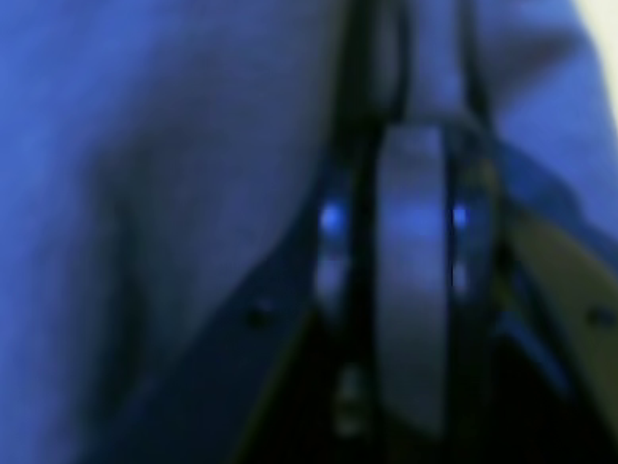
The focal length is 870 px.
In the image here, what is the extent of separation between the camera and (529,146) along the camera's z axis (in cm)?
11.3

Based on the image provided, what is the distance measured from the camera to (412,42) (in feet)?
0.39

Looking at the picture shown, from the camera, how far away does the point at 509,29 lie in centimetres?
11.2

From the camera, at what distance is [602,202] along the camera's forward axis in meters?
0.11

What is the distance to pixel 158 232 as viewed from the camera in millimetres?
140

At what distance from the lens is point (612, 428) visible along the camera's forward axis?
6.7 centimetres

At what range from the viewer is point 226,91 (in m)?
0.13
